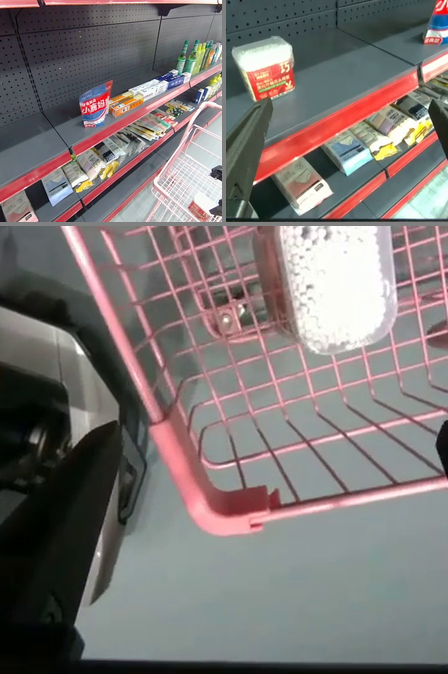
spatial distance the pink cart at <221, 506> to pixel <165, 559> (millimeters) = 942
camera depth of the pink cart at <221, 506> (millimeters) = 239
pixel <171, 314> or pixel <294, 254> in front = pixel <294, 254>
